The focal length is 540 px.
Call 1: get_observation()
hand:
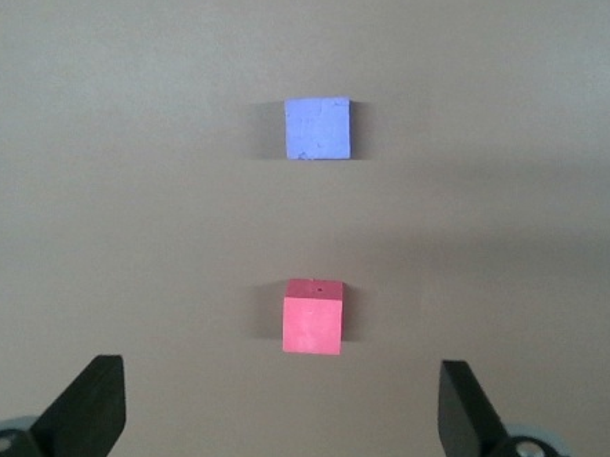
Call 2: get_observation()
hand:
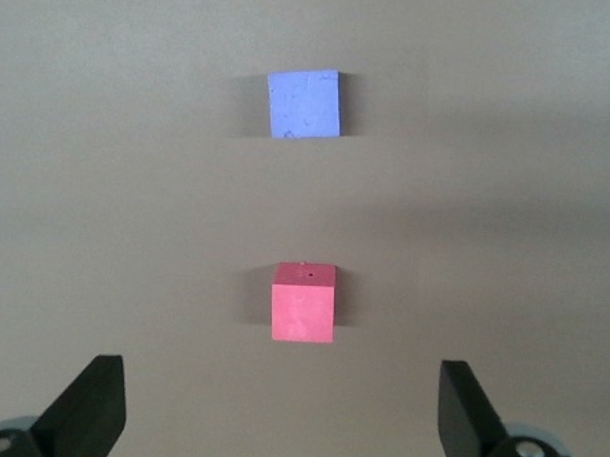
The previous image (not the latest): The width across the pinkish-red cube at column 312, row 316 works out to 6.2 centimetres.
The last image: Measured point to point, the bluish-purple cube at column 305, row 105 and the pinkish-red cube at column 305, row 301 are 18.8 centimetres apart.
